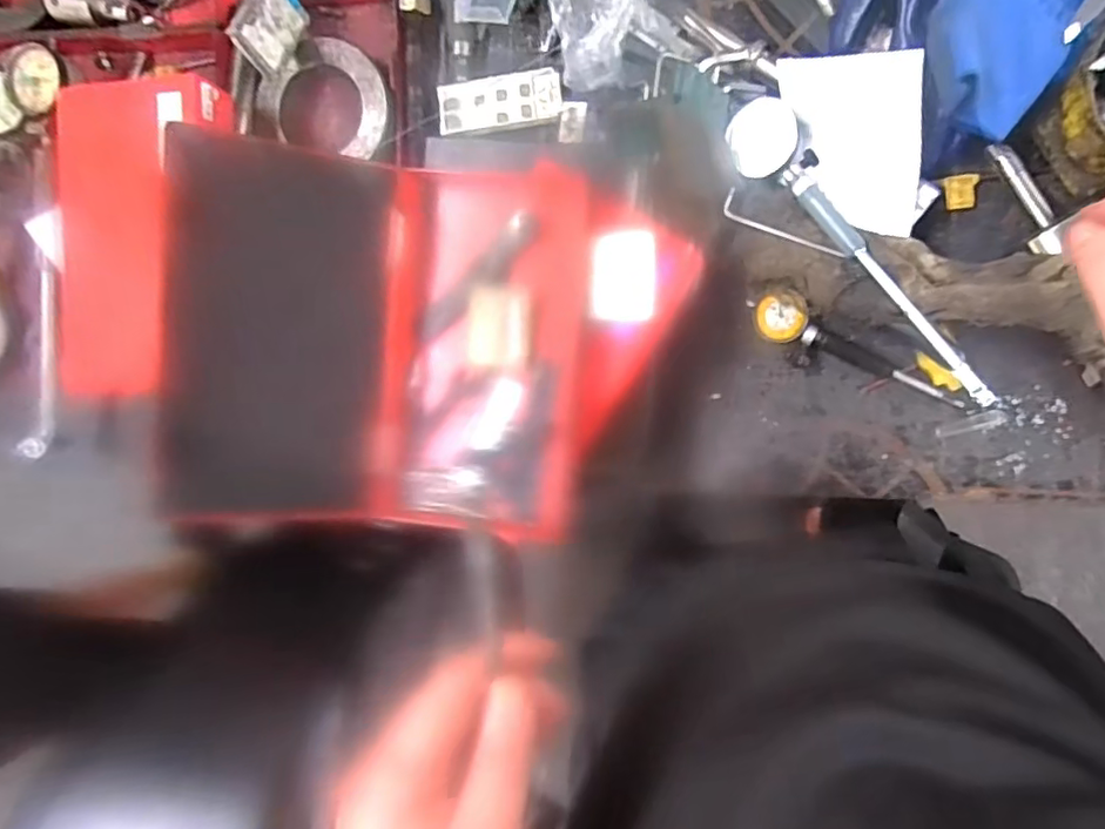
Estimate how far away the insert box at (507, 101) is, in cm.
52.3
